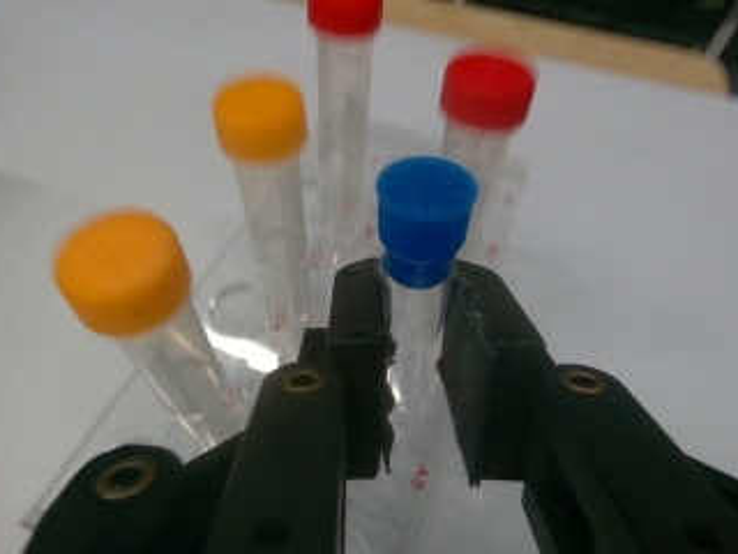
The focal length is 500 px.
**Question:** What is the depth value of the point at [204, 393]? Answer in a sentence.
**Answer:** I'd estimate 4.3 inches.

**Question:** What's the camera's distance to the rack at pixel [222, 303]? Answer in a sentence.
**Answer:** I'd estimate 8.7 inches.

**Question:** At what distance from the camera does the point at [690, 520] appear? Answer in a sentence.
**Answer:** That's 1.9 inches.

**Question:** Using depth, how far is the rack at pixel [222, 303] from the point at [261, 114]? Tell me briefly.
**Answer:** Best guess: 5.1 inches.

